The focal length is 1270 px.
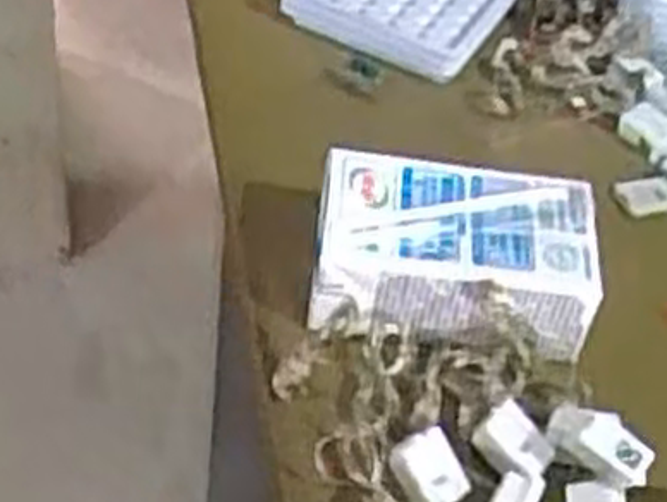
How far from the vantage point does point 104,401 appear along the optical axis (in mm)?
1236

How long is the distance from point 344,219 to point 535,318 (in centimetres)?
8.0

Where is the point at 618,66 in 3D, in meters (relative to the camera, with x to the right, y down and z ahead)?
(0.131, -0.084, 0.606)

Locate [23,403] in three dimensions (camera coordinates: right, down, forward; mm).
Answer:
(-308, 150, 1241)

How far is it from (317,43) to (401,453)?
0.777ft

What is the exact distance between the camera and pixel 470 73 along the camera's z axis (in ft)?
1.990

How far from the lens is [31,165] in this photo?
1.263 m

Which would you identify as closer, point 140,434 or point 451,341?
point 451,341

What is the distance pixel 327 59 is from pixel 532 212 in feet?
0.502

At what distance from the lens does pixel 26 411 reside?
1.239 metres

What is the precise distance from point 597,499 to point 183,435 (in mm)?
800

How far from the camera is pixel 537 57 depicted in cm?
60.5

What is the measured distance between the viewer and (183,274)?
4.747 ft

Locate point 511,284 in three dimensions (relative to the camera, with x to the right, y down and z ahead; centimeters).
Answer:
(6.5, 1.3, 47.0)

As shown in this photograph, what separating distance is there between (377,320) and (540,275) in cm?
6.2

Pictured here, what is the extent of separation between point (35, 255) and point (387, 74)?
82.6 cm

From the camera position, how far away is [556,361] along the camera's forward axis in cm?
48.2

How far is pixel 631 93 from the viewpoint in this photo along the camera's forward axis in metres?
0.593

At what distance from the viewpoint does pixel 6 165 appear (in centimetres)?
125.5
